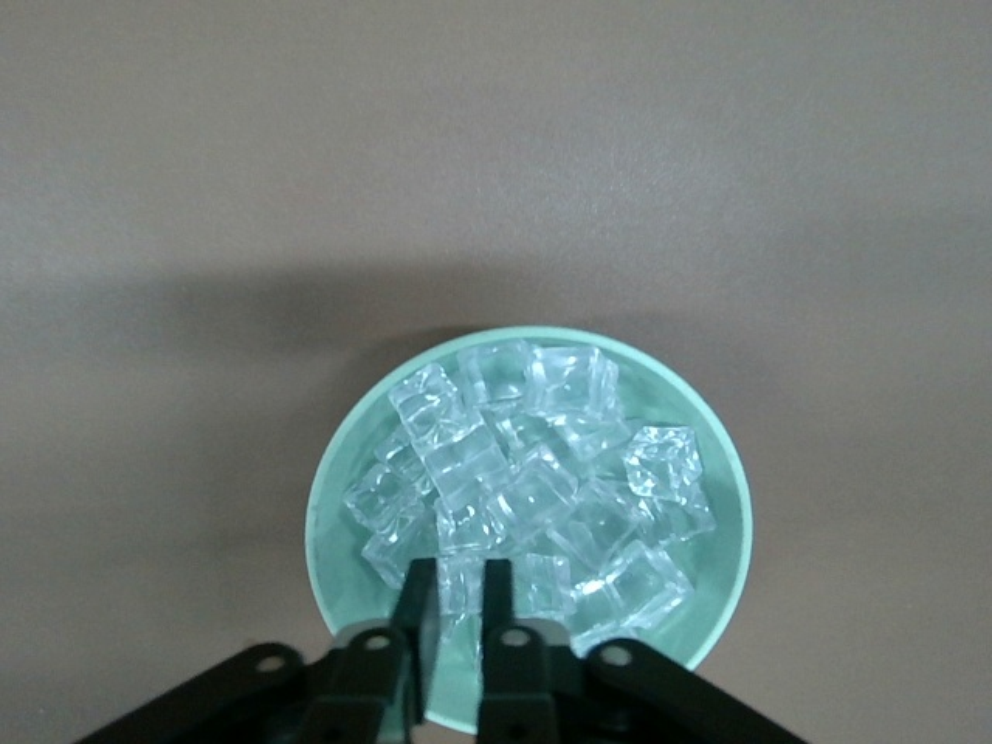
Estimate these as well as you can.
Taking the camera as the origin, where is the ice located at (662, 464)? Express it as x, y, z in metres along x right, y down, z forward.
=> (0.052, 0.029, 0.191)
